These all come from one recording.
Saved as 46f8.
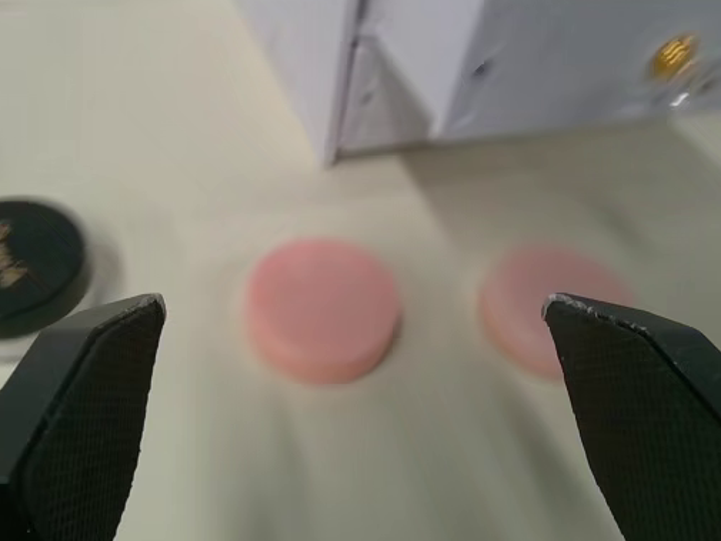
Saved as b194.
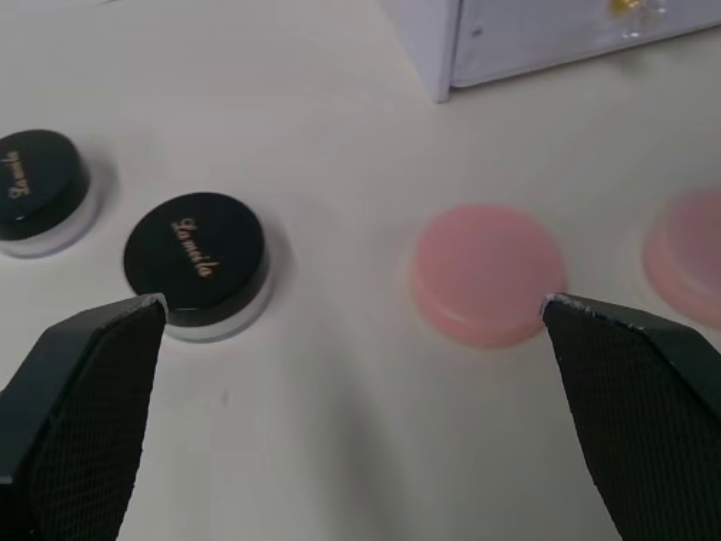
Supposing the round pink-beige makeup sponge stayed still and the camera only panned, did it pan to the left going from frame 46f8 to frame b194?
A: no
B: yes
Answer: B
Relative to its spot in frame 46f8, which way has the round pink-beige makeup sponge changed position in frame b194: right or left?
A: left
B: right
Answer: B
